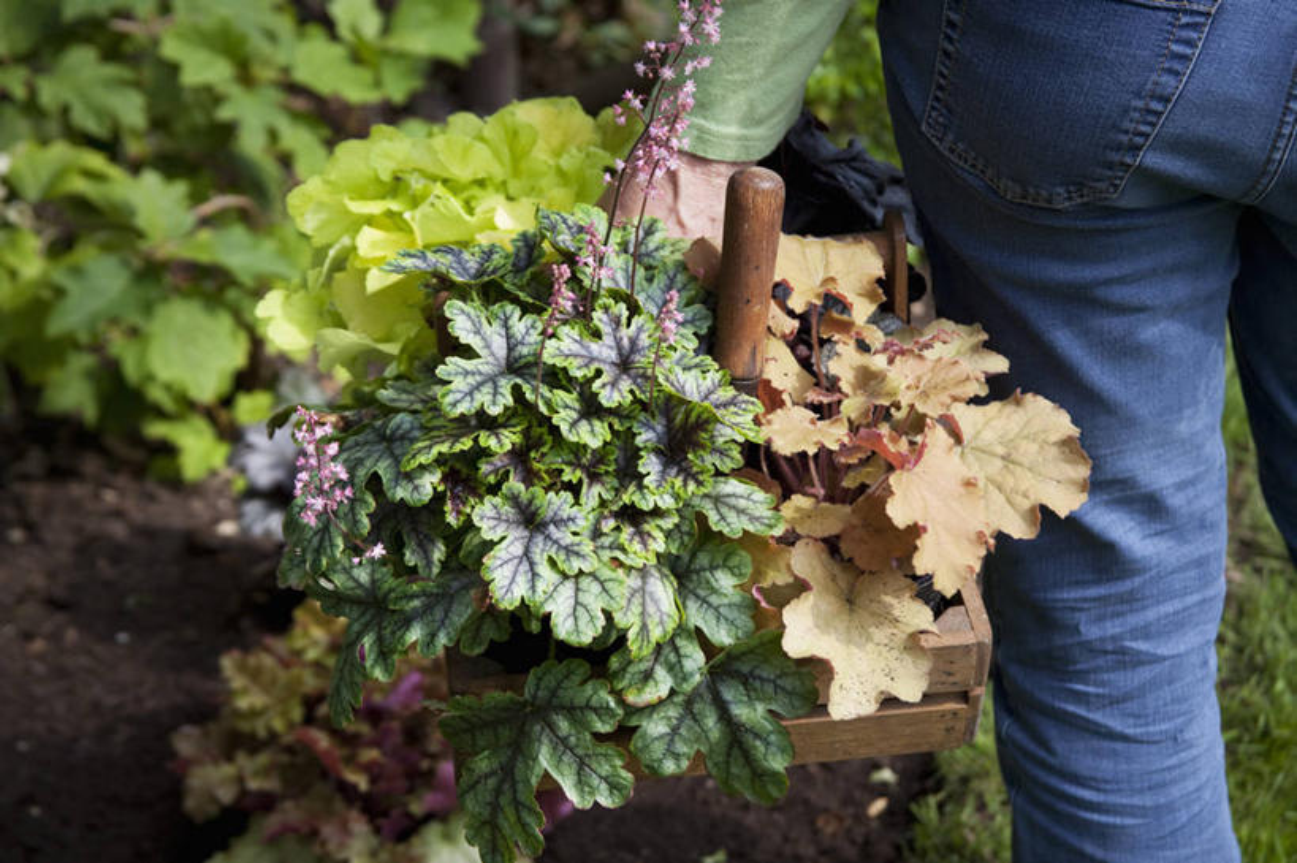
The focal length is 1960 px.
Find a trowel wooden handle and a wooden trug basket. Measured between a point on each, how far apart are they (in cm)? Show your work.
Trowel wooden handle: pixel (748, 273), depth ~ 107.7 cm
Wooden trug basket: pixel (746, 368), depth ~ 110.9 cm
Gap in the image plane ~ 5.1 cm
Depth gap = 110.9 - 107.7 = 3.2 cm
Total distance = sqrt(gap in the image plane**2 + depth gap**2) = sqrt(5.1**2 + 3.2**2) = 6.0 cm
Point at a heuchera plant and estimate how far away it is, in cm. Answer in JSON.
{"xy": [887, 471], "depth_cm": 111.3}
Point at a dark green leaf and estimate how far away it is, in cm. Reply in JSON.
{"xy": [532, 752], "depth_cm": 108.1}
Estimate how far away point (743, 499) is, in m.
1.082
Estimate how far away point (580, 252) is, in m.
1.092
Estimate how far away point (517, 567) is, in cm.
104.3
